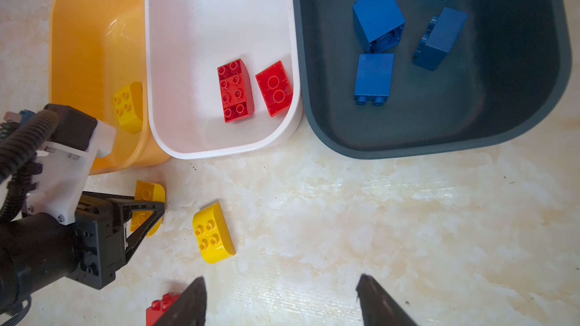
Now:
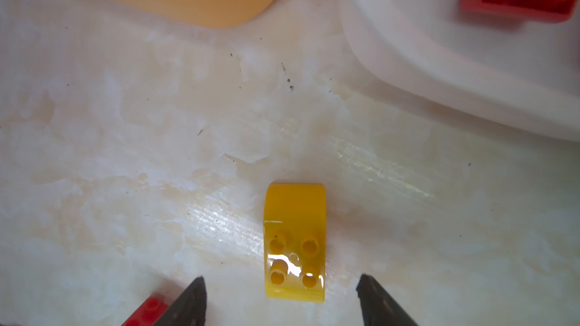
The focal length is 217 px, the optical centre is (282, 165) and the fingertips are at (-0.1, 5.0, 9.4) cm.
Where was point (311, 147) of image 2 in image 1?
[209, 188]
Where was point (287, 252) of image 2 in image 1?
[203, 233]
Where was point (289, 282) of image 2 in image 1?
[207, 247]
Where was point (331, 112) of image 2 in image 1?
[210, 171]
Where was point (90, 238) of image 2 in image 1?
[137, 275]
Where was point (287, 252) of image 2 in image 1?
[203, 234]
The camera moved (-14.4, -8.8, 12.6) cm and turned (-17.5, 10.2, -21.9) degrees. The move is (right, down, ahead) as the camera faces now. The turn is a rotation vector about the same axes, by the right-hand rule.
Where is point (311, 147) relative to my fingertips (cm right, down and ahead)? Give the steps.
Match in image 1: (209, 188)
Lens distortion: small
Corrected for the turn = (209, 188) rotated by (17.5, -10.2, 21.9) degrees = (169, 81)
Disparity in x = 169 - 311 = -142 px
Pixels from centre = 169 - 282 = -113 px
Depth = (focal length · move right - pixels from centre · move ahead) / disparity = (217 · (-14.4) - (-113) · 12.6) / (-142) = (-3124.8 - (-1423.8)) / (-142) = -1701 / (-142) = 12.0 cm
Right of the camera = (x - centre x) · depth / focal length = (311 - 282) · 12.0 / 217 = 1.6 cm
Down from the camera = (y - centre y) · depth / focal length = (147 - 165) · 12.0 / 217 = -1.0 cm
From the fingertips = (right, down, depth) - fingertips = (1.6, -1.0, 12.0) - (-0.1, 5.0, 9.4) = (1.7, -6.0, 2.6) cm
Would closing now pinch that exact spot? no
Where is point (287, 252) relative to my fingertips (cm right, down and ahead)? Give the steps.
Match in image 1: (203, 233)
Lens distortion: small
Corrected for the turn = (203, 233) rotated by (17.5, -10.2, 21.9) degrees = (150, 125)
Disparity in x = 150 - 287 = -137 px
Pixels from centre = 150 - 282 = -132 px
Depth = (focal length · move right - pixels from centre · move ahead) / disparity = (217 · (-14.4) - (-132) · 12.6) / (-137) = (-3124.8 - (-1663.2)) / (-137) = -1461.6 / (-137) = 10.7 cm
Right of the camera ≈ 0.3 cm
Down from the camera ≈ 4.0 cm
From the fingertips = (right, down, depth) - fingertips = (0.3, 4.0, 10.7) - (-0.1, 5.0, 9.4) = (0.4, -1.0, 1.3) cm
Would closing now pinch that exact spot? no
